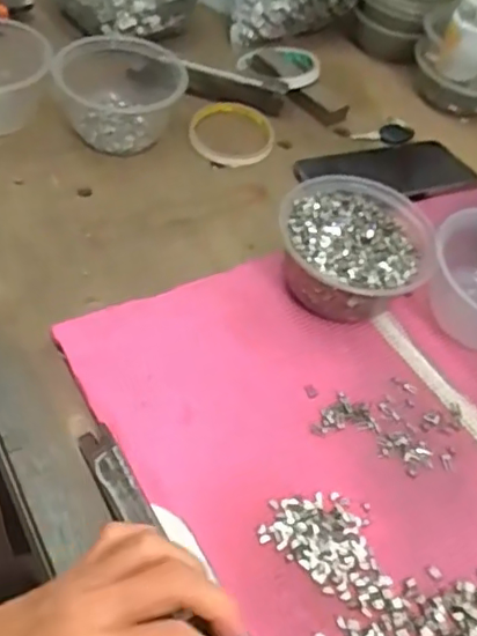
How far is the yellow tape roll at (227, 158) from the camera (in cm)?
63.6
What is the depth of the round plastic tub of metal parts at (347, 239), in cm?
50.3
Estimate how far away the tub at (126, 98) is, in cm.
60.9
